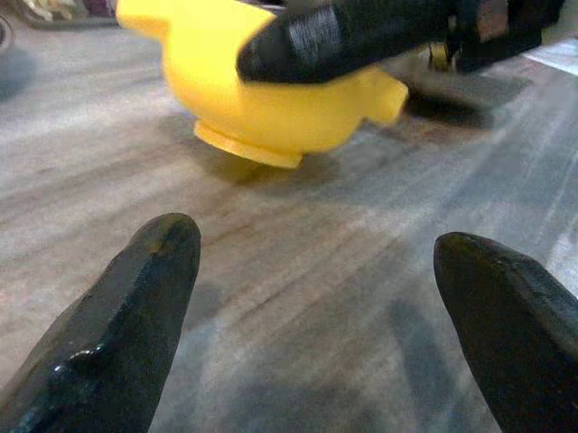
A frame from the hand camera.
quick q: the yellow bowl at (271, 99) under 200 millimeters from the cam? yes
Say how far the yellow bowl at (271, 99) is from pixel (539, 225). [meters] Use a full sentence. As the crow flies, the yellow bowl at (271, 99) to pixel (539, 225) is 0.162 meters.
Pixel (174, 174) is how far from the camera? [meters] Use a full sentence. The estimated depth of pixel (174, 174) from the camera is 0.186 meters.
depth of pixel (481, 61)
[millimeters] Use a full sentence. From the lens, pixel (481, 61) is about 137 millimeters away.
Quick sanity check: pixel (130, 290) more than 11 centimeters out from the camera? no
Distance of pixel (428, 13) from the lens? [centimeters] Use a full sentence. From the viewpoint of this photo, pixel (428, 13) is 10.5 centimeters away.
